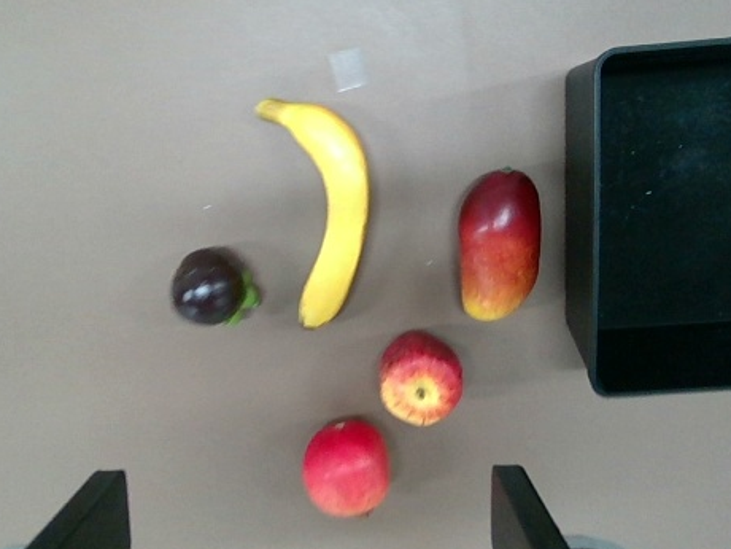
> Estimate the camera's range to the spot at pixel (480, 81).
roughly 479mm
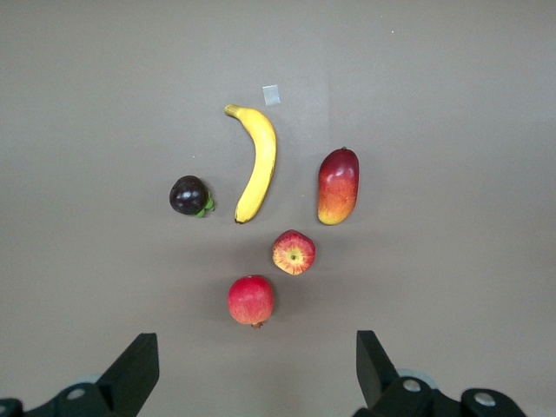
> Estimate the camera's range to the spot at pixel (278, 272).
roughly 590mm
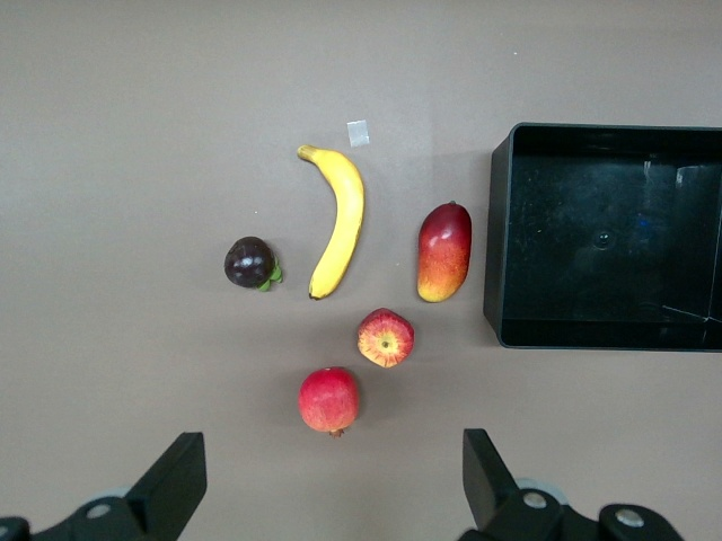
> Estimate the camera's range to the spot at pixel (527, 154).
roughly 547mm
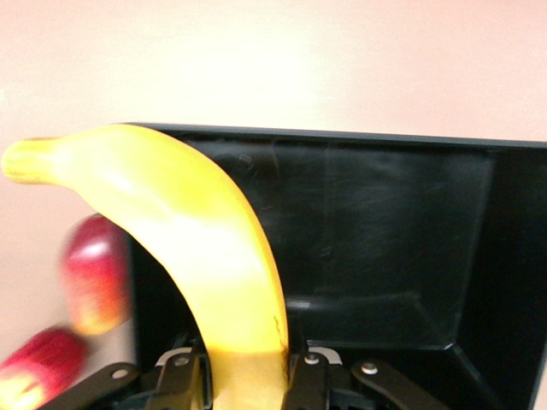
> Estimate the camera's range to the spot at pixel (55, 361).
roughly 319mm
